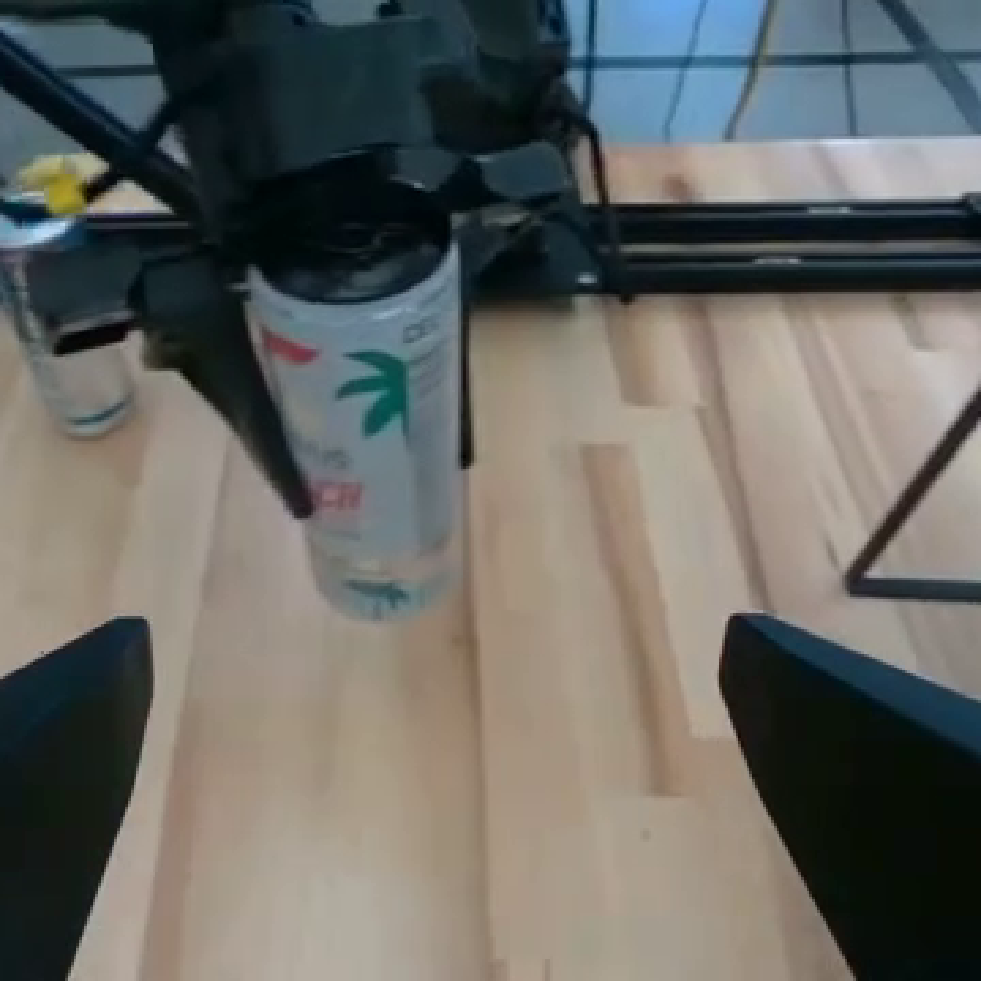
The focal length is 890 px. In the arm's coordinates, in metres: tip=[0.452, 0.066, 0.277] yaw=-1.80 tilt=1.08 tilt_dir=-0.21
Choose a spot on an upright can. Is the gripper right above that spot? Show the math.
Upright can: at (366, 421)
Spot straight below the gripper: below the picture
Offset right in the picture ~ -0.013 m
Offset up in the picture ~ 0.127 m
Picture right, in the arm's axes = (cos(yaw), sin(yaw)) = (cos(-1.80), sin(-1.80)) = (-0.227, -0.974)
Picture up, in the arm's axes = (-sin(yaw), cos(yaw)) = (0.974, -0.227)
Move = offset right * picture right + offset up * picture up = -0.013 * (-0.227, -0.974) + 0.127 * (0.974, -0.227) = (0.127, -0.016) m
New position = tip + move = (0.452, 0.066) + (0.127, -0.016) = (0.579, 0.050) m
Distance to move = sqrt(0.127**2 + (-0.016)**2) = 0.128 m
Lined up (within 0.02 m)? 0.128 >= 0.02, so no
